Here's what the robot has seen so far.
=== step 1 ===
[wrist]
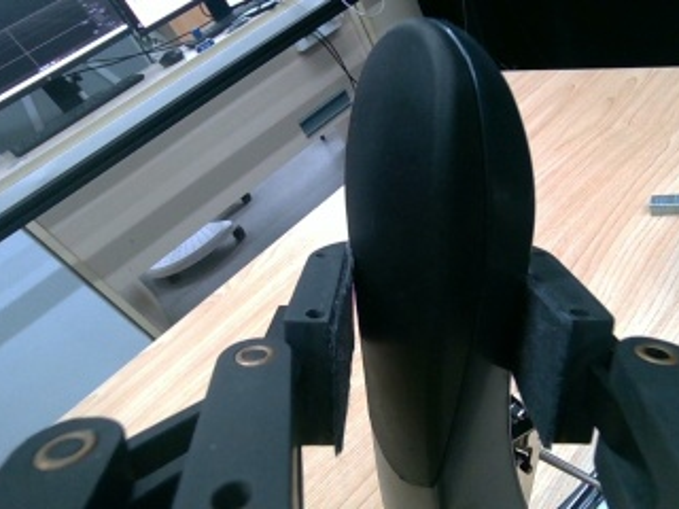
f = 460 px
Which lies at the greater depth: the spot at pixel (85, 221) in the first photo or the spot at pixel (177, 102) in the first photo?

spot at pixel (85, 221) in the first photo

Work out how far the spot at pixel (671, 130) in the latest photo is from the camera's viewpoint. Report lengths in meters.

0.4

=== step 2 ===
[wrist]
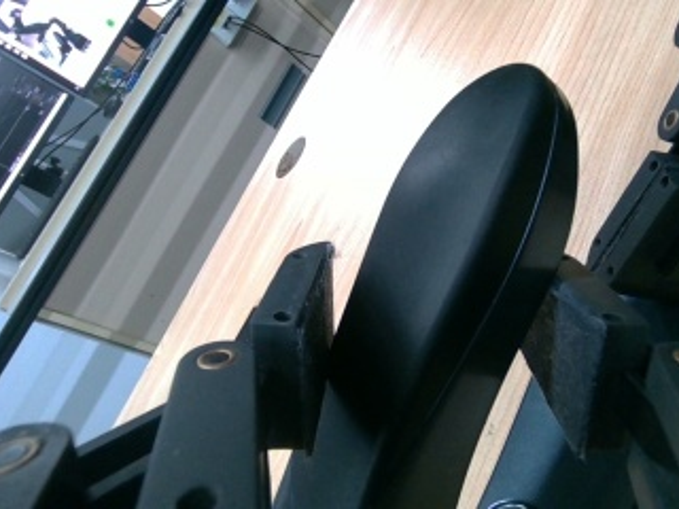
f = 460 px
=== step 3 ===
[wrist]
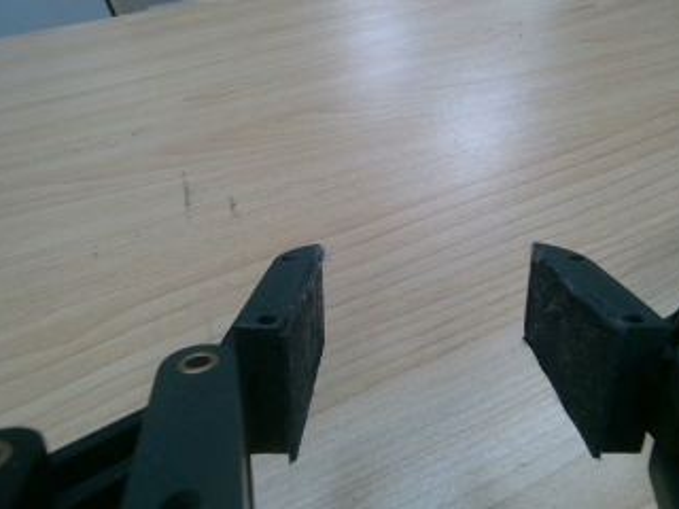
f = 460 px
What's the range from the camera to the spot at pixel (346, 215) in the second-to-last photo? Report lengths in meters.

0.3

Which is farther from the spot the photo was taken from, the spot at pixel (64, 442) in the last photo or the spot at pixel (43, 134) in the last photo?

spot at pixel (43, 134) in the last photo

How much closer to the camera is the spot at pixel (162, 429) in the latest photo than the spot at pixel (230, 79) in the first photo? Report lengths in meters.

1.1

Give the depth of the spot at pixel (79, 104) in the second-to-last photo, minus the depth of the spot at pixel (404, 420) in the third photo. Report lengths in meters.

1.6

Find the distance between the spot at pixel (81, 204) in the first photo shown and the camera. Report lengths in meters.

1.3

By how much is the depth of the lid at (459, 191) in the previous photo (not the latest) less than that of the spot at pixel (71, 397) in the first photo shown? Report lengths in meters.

1.3

